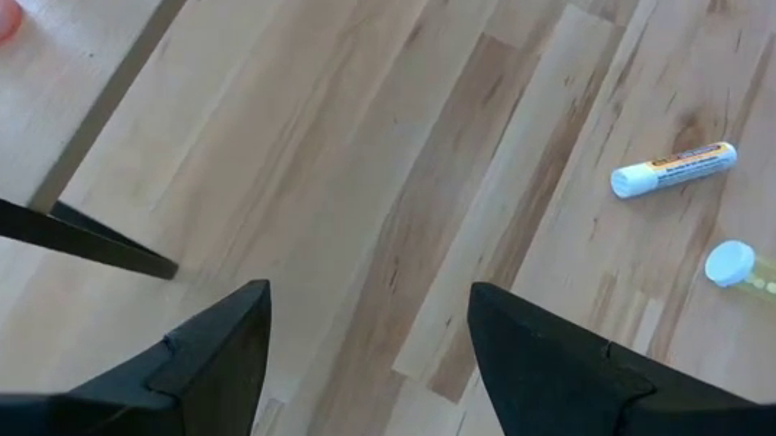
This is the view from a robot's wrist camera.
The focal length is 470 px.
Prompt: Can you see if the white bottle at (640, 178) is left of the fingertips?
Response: No

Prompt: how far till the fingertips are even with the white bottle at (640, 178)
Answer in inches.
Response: 7.0 inches

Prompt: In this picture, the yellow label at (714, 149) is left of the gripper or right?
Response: Right

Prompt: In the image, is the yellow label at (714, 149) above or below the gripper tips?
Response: Above

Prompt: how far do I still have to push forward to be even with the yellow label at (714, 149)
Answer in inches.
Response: 7.4 inches

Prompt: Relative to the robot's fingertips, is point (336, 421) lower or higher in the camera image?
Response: Lower

